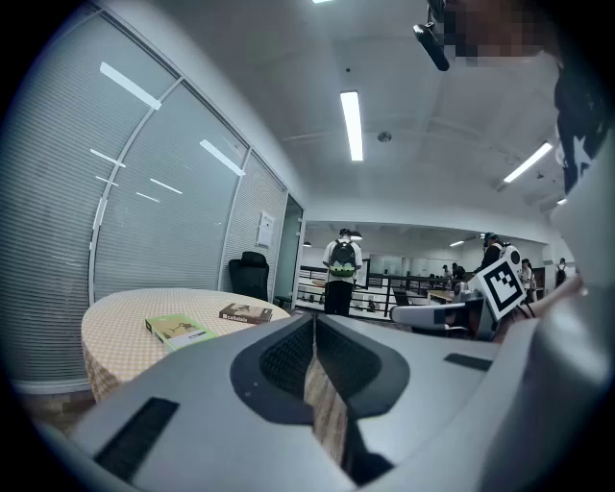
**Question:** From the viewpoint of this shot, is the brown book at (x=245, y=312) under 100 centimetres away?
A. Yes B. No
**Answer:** A

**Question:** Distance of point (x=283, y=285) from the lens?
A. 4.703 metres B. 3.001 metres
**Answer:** B

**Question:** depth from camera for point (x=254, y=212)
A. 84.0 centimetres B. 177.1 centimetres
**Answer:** B

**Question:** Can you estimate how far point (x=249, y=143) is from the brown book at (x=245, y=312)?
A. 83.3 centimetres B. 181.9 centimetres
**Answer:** B

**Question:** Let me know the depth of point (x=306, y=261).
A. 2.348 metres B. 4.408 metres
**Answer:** B

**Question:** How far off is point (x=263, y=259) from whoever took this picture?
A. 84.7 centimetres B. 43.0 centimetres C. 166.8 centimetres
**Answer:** C

